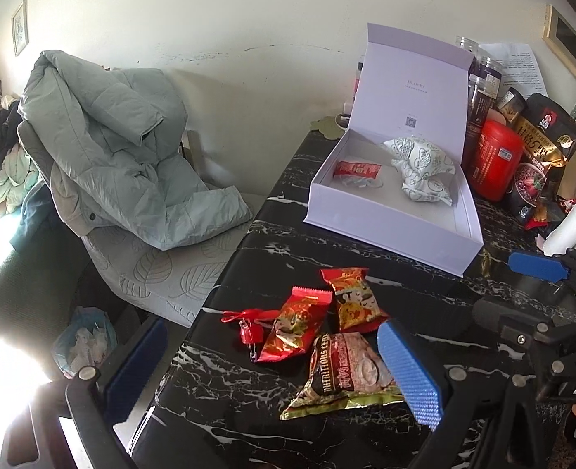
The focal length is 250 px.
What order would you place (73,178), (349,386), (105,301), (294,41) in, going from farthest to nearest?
(105,301) → (294,41) → (73,178) → (349,386)

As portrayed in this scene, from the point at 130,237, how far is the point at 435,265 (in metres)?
0.688

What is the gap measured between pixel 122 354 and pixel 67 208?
60.7 centimetres

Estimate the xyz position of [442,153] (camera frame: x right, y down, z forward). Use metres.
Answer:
(0.239, -0.127, 0.326)

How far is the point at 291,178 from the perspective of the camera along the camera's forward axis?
1.326 ft

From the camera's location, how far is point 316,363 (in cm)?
15.9

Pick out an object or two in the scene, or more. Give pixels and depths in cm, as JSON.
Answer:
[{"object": "small red packet", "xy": [359, 169], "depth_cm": 37.0}, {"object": "cereal packet", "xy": [347, 375], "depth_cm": 14.8}, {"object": "red ribbon trinket", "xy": [246, 325], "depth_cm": 19.7}, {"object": "white patterned pouch", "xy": [421, 165], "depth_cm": 32.6}, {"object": "grey-green jacket", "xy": [125, 144], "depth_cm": 54.9}, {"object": "red-and-yellow cartoon packet", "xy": [354, 300], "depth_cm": 22.1}]

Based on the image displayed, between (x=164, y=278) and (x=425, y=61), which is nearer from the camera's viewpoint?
(x=425, y=61)

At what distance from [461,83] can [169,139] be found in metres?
0.800

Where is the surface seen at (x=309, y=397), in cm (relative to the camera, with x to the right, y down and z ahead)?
(1.7, 11.2, 15.0)

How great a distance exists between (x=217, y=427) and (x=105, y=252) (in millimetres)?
575

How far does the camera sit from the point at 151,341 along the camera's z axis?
0.275 feet

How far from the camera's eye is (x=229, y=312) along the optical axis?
0.746 ft

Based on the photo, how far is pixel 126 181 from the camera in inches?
20.04

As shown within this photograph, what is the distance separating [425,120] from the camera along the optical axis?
0.389 meters

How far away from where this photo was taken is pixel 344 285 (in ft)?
0.745

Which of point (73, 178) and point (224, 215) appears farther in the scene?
point (224, 215)

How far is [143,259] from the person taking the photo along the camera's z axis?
0.595m
